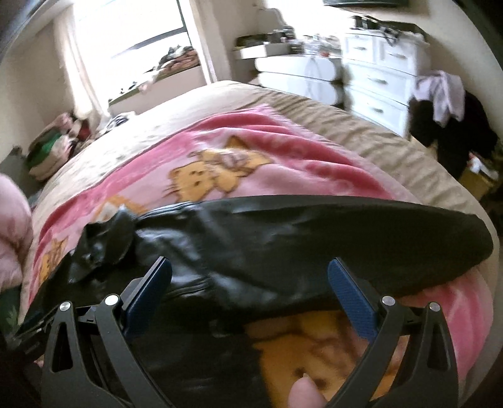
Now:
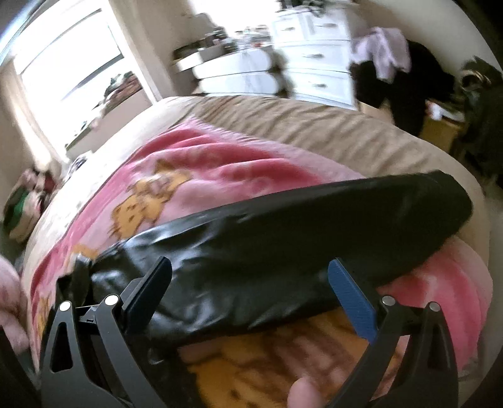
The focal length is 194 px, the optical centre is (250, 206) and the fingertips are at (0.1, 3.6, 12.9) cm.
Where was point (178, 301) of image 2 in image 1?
[272, 273]
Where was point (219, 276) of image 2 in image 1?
[315, 255]
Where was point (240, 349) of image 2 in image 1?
[320, 326]
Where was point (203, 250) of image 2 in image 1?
[298, 229]
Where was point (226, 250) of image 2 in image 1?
[320, 233]
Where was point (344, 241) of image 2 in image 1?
[411, 246]
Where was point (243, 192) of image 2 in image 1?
[328, 188]
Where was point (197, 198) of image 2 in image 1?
[282, 182]
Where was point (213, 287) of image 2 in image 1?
[309, 264]
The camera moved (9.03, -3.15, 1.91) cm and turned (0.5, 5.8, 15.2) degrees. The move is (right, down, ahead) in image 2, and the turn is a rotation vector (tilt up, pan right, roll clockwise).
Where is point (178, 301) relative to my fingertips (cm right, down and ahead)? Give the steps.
In image 1: (272, 273)
Lens distortion: too large to triangulate
Estimated depth: about 16.3 cm
Right of the camera: about -7.0 cm
Down from the camera: about 9.3 cm
Offset = (right, down, depth) - fingertips = (-7.0, 9.3, 16.3) - (0.1, 3.6, 12.9) = (-7.1, 5.7, 3.4) cm
Would closing now pinch that exact spot? no
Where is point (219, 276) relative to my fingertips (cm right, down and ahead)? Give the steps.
In image 1: (315, 255)
Lens distortion: too large to triangulate
Estimated depth: about 17.2 cm
Right of the camera: about -2.8 cm
Down from the camera: about 6.6 cm
Offset = (right, down, depth) - fingertips = (-2.8, 6.6, 17.2) - (0.1, 3.6, 12.9) = (-2.9, 3.0, 4.3) cm
Would closing now pinch that exact spot? no
